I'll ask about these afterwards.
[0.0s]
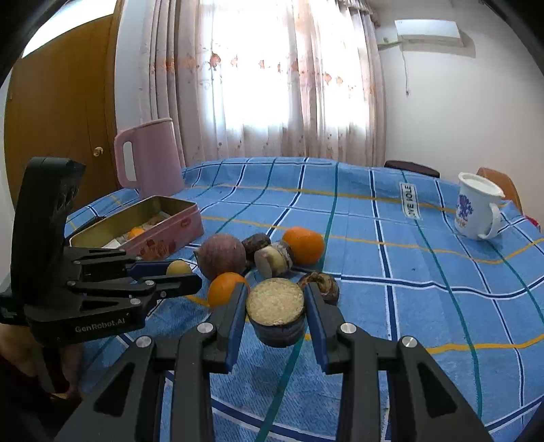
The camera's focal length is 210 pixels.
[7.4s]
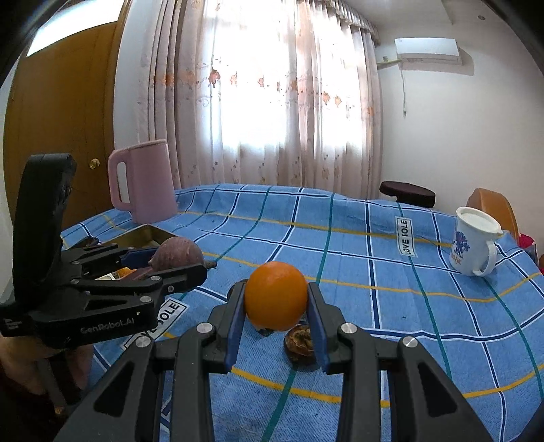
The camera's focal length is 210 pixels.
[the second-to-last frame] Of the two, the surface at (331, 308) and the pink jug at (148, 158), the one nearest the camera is the surface at (331, 308).
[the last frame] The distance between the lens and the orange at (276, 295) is ten centimetres.
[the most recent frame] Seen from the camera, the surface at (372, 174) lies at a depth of two hundred fifteen centimetres.
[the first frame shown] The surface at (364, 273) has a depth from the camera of twenty centimetres.
